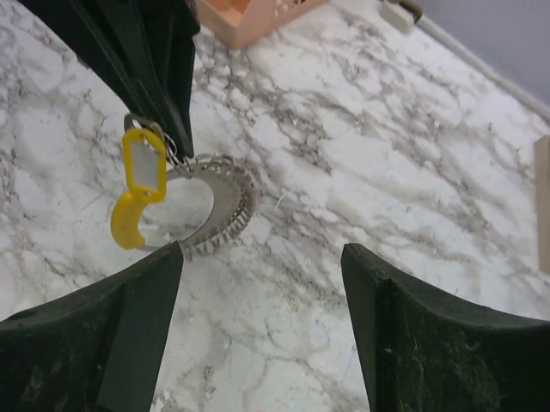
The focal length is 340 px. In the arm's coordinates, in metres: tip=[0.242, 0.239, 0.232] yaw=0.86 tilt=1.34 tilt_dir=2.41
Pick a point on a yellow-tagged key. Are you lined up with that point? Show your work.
Yellow-tagged key: at (143, 149)
Going straight down, the gripper lands at: (250, 319)
Gap right in the image ≈ -0.059 m
Gap up in the image ≈ 0.053 m
Image right, in the arm's axes = (cos(yaw), sin(yaw)) = (cos(0.86), sin(0.86)) = (0.652, 0.758)
Image up, in the arm's axes = (-sin(yaw), cos(yaw)) = (-0.758, 0.652)
Move = gap right × image right + gap up × image up = -0.059 × (0.652, 0.758) + 0.053 × (-0.758, 0.652) = (-0.079, -0.010) m
Goal = tip + move = (0.242, 0.239) + (-0.079, -0.010) = (0.163, 0.229) m
Length of the move = √((-0.079)² + (-0.010)²) = 0.080 m
Lined up (within 0.02 m)? 0.080 ≥ 0.02, so no
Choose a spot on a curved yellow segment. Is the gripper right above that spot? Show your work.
Curved yellow segment: at (129, 209)
Going straight down, the gripper lands at: (250, 319)
Gap right in the image ≈ -0.074 m
Gap up in the image ≈ 0.037 m
Image right, in the arm's axes = (cos(yaw), sin(yaw)) = (cos(0.86), sin(0.86)) = (0.652, 0.758)
Image up, in the arm's axes = (-sin(yaw), cos(yaw)) = (-0.758, 0.652)
Move = gap right × image right + gap up × image up = -0.074 × (0.652, 0.758) + 0.037 × (-0.758, 0.652) = (-0.076, -0.032) m
Goal = tip + move = (0.242, 0.239) + (-0.076, -0.032) = (0.166, 0.207) m
Length of the move = √((-0.076)² + (-0.032)²) = 0.082 m
Lined up (within 0.02 m)? 0.082 ≥ 0.02, so no
